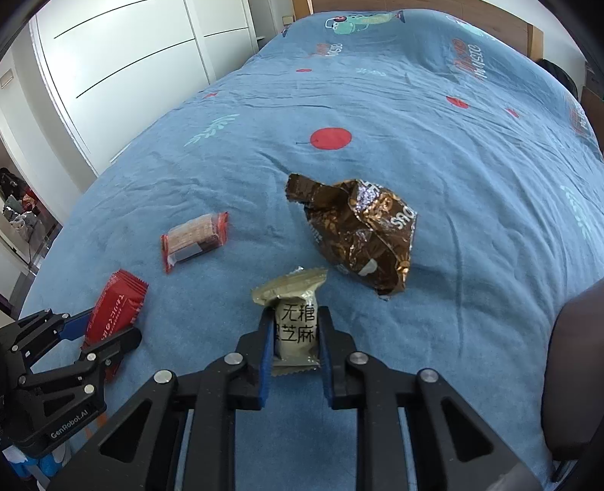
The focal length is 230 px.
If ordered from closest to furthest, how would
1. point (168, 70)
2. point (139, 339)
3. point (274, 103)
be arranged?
point (139, 339) < point (274, 103) < point (168, 70)

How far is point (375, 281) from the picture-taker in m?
0.118

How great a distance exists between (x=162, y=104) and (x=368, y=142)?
95.0 centimetres

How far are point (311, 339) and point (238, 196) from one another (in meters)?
0.134

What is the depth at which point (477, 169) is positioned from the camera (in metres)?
0.174

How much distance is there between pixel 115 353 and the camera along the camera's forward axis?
0.105 meters

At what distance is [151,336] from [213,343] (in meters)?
0.051

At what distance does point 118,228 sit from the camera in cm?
20.5

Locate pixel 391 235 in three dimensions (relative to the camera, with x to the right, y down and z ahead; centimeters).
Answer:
(4.6, -0.6, 11.5)

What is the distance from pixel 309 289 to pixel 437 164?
6.72 inches

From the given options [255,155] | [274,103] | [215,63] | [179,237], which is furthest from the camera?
[215,63]

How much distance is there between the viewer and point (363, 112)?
0.255 meters

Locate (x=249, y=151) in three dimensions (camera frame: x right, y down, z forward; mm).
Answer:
(-54, -100, 230)

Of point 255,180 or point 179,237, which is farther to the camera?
point 255,180

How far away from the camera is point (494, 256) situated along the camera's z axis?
12.5 cm

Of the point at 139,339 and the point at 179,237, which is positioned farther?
the point at 179,237

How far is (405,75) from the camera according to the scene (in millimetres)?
385

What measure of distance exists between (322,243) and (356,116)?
202 millimetres

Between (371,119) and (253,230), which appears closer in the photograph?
(253,230)

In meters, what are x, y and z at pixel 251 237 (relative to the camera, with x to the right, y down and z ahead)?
(-0.036, -0.006, 0.164)

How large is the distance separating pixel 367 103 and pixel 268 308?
11.86 inches

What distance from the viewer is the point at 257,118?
0.956 ft

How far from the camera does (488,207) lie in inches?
5.79
